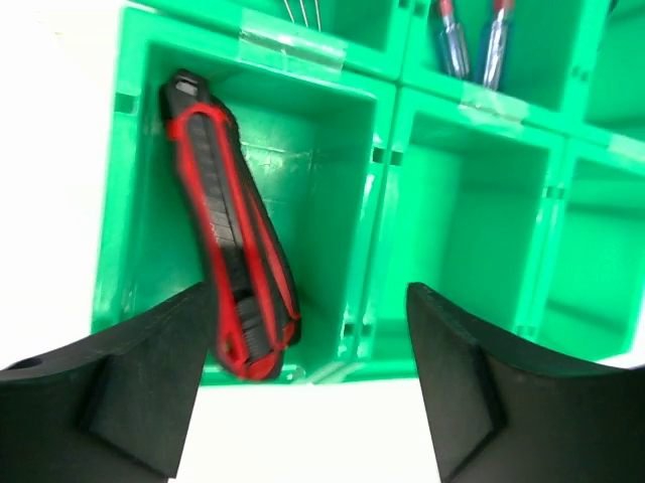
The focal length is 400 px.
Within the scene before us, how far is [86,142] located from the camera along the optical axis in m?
0.208

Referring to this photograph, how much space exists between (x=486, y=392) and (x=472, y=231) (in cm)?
22.6

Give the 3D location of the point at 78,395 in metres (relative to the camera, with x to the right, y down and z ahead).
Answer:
(-0.043, 0.026, 0.067)

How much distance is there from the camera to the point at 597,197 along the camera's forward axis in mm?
318

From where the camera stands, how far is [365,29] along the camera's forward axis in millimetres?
199

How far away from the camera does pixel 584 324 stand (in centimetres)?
31.9

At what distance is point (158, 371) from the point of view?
3.88 inches

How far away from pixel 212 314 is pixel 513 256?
19.3 cm

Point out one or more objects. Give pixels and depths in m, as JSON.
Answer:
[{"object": "red-and-black utility knife", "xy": [231, 231], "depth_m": 0.187}]

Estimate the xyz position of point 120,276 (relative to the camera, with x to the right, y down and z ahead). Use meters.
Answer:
(-0.082, 0.012, 0.156)

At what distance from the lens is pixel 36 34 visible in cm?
19.2

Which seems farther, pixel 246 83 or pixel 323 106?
pixel 323 106

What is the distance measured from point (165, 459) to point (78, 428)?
0.043 meters

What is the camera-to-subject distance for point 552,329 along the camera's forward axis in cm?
34.3

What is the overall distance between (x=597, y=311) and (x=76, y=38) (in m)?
0.395

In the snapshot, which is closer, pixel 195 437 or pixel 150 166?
pixel 150 166

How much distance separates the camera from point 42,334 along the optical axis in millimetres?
215

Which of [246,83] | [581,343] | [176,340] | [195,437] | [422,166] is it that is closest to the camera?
[176,340]
